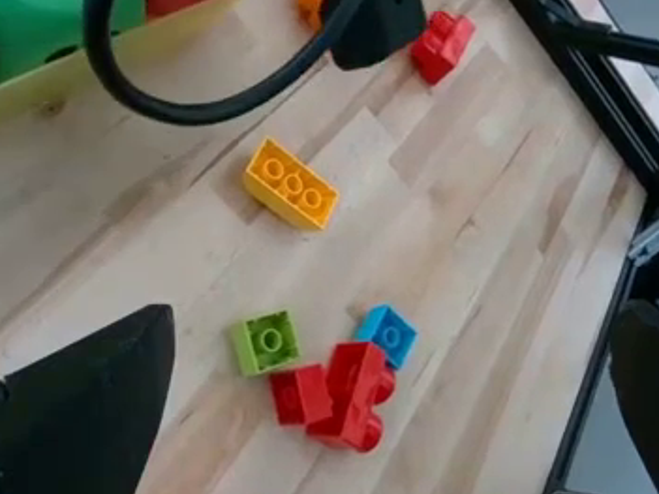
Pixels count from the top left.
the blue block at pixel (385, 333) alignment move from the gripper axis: Right 0.024 m, down 0.154 m.
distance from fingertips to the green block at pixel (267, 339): 0.263 m.
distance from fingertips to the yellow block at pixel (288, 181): 0.297 m.
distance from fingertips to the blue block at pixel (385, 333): 0.302 m.
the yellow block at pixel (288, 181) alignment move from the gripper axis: Left 0.041 m, down 0.057 m.
